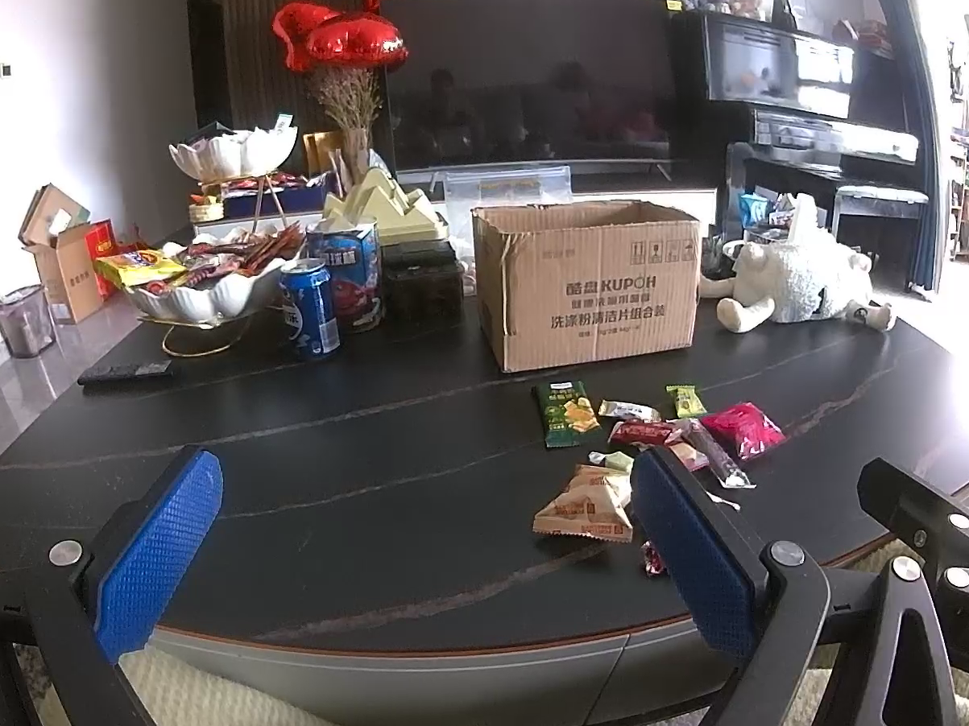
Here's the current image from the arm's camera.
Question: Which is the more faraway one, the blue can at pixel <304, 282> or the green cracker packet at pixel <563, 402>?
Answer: the blue can

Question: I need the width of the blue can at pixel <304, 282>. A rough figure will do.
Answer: 6 centimeters

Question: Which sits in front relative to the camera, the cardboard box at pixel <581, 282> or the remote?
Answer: the cardboard box

